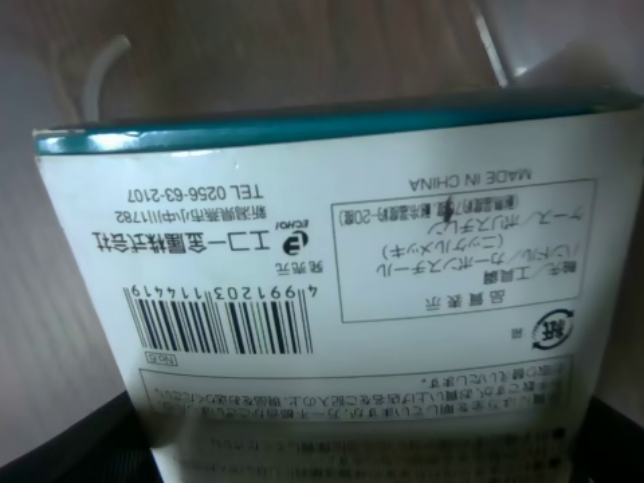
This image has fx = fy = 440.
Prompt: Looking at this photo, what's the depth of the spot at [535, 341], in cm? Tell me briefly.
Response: Roughly 5.9 cm.

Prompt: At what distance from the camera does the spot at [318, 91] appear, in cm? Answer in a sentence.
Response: Its depth is about 16.9 cm.

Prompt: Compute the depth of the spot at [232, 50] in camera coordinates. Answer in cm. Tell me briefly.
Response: Estimated at 16.9 cm.

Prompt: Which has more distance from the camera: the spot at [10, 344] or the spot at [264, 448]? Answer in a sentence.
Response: The spot at [10, 344] sits farther back.

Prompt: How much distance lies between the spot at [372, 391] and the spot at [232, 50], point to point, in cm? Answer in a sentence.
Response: My estimate is 14.8 cm.

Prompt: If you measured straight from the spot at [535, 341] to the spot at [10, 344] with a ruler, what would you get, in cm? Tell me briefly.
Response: ~21.8 cm

